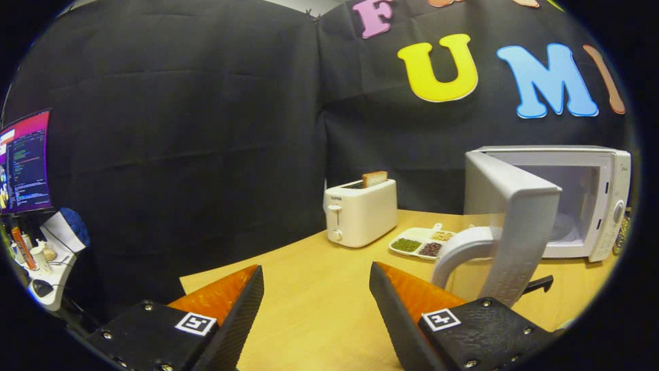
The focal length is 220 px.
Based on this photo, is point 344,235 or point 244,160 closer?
point 344,235

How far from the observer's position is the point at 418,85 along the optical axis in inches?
26.79

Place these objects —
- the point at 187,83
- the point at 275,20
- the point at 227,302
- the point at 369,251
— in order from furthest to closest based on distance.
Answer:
the point at 275,20 > the point at 187,83 > the point at 369,251 > the point at 227,302

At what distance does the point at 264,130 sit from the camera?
812mm

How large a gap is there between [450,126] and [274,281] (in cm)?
71.7

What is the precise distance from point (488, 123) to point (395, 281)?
2.236ft

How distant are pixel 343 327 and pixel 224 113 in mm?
807

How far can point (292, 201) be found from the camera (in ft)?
2.97

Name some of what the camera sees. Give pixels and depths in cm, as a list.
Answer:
- desk (316, 321): 27.1 cm

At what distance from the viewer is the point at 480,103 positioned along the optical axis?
537mm

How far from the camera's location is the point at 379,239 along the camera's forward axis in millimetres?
569

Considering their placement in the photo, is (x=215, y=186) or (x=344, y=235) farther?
(x=215, y=186)

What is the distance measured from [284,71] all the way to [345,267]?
0.90 metres

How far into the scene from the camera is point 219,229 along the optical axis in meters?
0.72

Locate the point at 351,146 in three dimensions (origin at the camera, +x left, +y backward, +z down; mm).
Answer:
(-94, -936, -193)

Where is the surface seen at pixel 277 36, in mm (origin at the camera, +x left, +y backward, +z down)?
(232, -797, -806)

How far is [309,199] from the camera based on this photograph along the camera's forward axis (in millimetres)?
958

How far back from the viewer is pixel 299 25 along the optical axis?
34.18 inches
